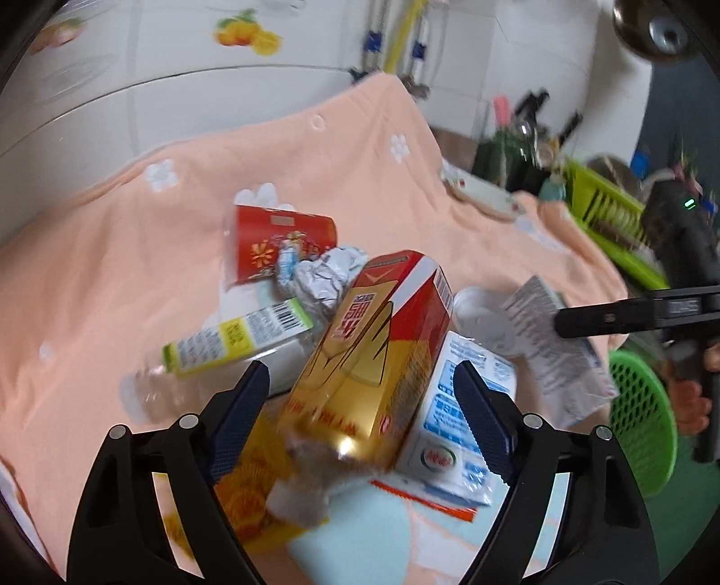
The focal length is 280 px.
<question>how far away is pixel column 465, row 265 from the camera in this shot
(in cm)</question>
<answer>34.6 cm</answer>
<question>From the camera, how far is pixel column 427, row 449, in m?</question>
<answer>0.123 m</answer>
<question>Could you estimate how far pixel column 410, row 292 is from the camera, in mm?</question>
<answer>161 mm</answer>
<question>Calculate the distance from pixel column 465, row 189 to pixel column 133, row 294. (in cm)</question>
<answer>61.8 cm</answer>
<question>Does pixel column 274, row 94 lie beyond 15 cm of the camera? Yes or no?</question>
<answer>yes</answer>
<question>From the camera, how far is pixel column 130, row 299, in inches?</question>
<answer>8.1 in</answer>
